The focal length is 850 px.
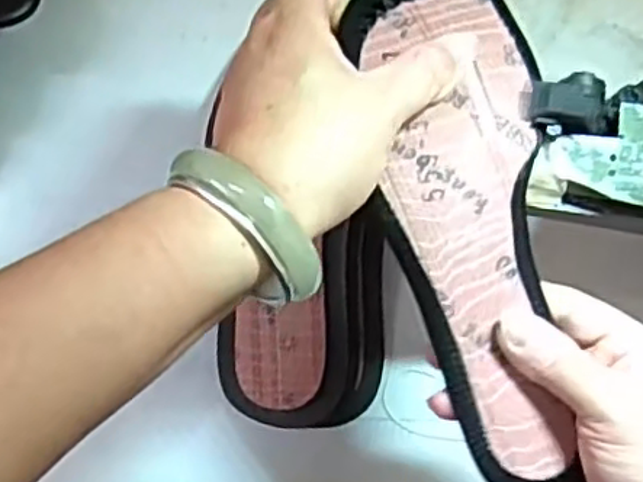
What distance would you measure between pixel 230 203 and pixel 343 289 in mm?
210

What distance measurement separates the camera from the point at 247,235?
299 mm

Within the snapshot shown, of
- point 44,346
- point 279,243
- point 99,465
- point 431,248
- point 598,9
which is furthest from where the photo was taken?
point 598,9

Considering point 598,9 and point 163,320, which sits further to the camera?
point 598,9

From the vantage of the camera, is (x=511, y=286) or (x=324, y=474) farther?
(x=324, y=474)

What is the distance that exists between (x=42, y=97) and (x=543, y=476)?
379 mm

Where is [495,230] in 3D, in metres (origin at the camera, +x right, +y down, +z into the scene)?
(0.072, -0.004, 0.348)

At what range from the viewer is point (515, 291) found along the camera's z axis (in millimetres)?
351

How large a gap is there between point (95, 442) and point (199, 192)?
0.263m

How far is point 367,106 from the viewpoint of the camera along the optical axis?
1.076 feet

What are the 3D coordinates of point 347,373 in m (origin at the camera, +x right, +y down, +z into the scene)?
(0.016, 0.081, 0.513)

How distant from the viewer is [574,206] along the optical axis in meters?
0.374

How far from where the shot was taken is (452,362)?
0.346 metres

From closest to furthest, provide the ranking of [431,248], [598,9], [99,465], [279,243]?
1. [279,243]
2. [431,248]
3. [99,465]
4. [598,9]

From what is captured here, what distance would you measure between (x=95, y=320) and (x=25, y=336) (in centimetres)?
2.1

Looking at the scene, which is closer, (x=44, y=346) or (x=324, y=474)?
(x=44, y=346)

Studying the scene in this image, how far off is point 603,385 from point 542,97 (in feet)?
0.396

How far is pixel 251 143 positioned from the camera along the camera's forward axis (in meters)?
0.313

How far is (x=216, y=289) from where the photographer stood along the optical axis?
0.969ft

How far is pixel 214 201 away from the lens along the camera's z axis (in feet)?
0.994

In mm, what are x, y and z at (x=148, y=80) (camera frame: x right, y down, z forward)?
(-107, -99, 558)

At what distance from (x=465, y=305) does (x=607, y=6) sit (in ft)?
1.009

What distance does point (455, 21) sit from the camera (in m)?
0.378
